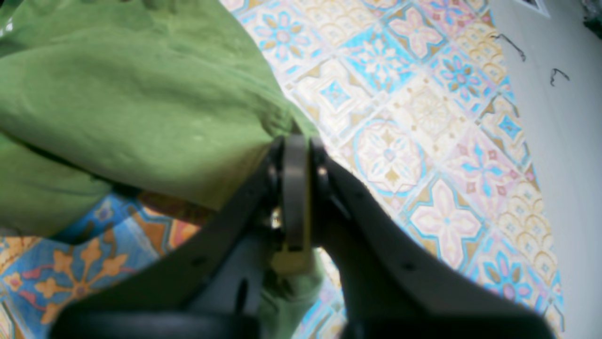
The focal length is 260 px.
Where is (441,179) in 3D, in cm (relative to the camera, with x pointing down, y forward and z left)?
(1.1, 28.3, -15.6)

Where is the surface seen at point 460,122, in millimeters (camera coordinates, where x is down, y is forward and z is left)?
(-59, 322, -201)

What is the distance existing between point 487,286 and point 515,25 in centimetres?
46.6

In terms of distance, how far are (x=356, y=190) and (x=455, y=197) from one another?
0.25 meters

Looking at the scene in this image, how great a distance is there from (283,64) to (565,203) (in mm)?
397

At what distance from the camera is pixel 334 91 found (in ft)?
0.93

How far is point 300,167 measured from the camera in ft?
0.32

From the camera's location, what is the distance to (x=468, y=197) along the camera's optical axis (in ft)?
0.93

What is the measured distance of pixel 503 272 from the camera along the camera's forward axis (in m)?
0.27

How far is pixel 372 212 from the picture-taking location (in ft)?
0.24

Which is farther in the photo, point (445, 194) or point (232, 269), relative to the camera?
point (445, 194)

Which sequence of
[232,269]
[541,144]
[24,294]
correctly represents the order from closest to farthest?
[232,269] < [24,294] < [541,144]

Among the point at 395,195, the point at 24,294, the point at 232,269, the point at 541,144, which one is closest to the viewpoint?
the point at 232,269

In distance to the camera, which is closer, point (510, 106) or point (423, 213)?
point (423, 213)

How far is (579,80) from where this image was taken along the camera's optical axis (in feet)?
1.50

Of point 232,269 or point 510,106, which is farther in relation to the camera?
point 510,106

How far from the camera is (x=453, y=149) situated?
0.996 ft

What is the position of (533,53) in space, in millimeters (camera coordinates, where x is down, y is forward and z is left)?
(-199, 436, -400)

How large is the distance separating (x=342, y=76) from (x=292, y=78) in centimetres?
6.0

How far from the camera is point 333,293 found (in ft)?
0.70

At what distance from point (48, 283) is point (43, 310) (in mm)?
16

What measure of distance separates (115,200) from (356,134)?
221mm

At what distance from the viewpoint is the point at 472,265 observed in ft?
0.84
